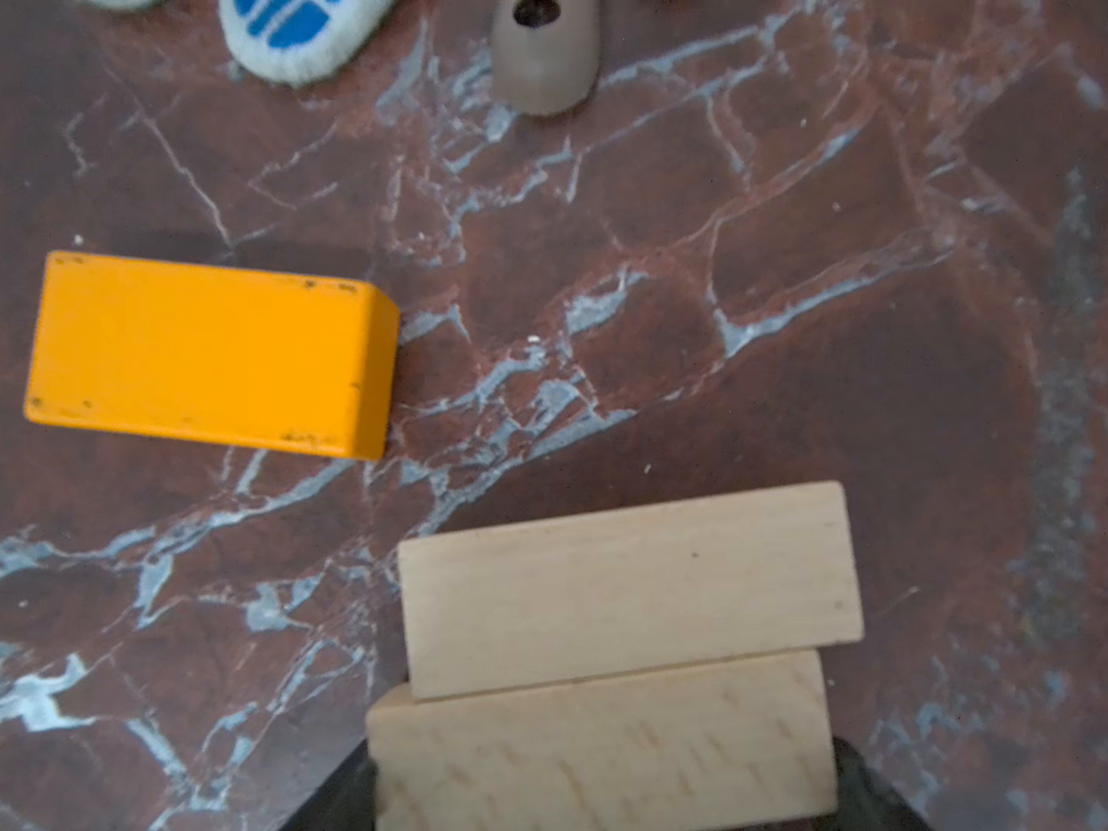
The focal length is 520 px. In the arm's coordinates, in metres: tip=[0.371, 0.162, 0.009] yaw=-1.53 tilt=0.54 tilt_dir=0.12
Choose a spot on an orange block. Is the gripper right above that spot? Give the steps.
Orange block: at (204, 353)
Going straight down, the gripper lands at: (592, 761)
Offset right in the picture ≈ -0.066 m
Offset up in the picture ≈ 0.068 m
Picture right, in the arm's axes = (cos(yaw), sin(yaw)) = (cos(-1.53), sin(-1.53)) = (0.041, -0.999)
Picture up, in the arm's axes = (-sin(yaw), cos(yaw)) = (0.999, 0.041)
Move = offset right × picture right + offset up × picture up = -0.066 × (0.041, -0.999) + 0.068 × (0.999, 0.041) = (0.065, 0.069) m
New position = tip + move = (0.371, 0.162) + (0.065, 0.069) = (0.436, 0.231) m
Length of the move = √(0.065² + 0.069²) = 0.095 m
Lined up (within 0.02 m)? 0.095 ≥ 0.02, so no
